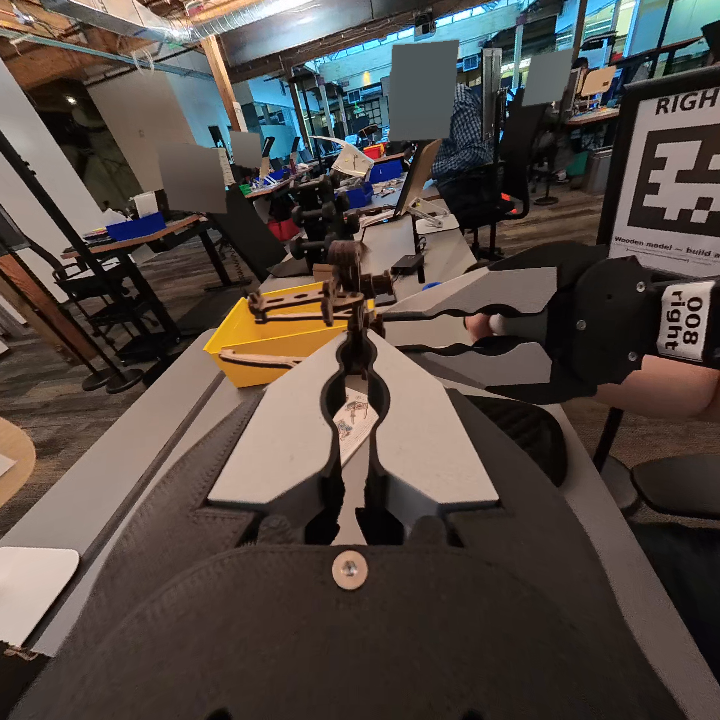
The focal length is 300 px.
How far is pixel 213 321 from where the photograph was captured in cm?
264.0

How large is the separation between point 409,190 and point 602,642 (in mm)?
1250

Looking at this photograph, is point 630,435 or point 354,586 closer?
point 354,586

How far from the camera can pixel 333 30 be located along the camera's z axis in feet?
15.160

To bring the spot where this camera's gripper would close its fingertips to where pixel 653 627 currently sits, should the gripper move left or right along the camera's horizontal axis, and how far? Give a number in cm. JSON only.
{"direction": "right", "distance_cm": 22.2}

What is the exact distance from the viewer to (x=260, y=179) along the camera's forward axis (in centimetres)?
407.6

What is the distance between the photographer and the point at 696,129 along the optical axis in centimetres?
44.0

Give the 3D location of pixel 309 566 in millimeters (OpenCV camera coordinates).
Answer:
(-8, 35, 51)

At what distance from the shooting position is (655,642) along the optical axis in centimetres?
22.2

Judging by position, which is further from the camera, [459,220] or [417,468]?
[459,220]

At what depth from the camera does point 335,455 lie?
0.246 ft

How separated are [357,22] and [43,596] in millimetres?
6802

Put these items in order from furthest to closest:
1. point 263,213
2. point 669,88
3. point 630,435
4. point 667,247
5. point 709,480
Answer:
point 263,213 > point 630,435 > point 667,247 > point 669,88 > point 709,480

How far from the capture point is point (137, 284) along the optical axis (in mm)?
2199

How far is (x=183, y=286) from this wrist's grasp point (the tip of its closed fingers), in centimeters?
432.2

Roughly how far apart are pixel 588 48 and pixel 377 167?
414.4 centimetres

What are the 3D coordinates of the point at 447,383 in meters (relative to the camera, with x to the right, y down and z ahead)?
(0.138, 0.038, 0.476)

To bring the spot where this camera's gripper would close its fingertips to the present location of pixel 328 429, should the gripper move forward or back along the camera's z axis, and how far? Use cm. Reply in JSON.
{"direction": "back", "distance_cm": 7.1}

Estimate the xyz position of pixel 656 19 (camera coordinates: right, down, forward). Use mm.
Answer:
(4094, -4705, 4177)

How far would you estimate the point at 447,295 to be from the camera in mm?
161

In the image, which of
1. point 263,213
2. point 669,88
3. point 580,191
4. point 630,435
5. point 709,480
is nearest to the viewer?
point 709,480

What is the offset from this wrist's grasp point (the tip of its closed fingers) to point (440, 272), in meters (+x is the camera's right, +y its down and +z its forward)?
(0.241, -0.249, 0.754)

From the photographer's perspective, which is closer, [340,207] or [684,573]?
[684,573]

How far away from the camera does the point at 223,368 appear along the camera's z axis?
54.5 cm

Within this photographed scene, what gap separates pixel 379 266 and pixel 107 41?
6903 millimetres

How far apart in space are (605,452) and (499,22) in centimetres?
727.4

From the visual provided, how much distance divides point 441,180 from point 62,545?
2.134 metres
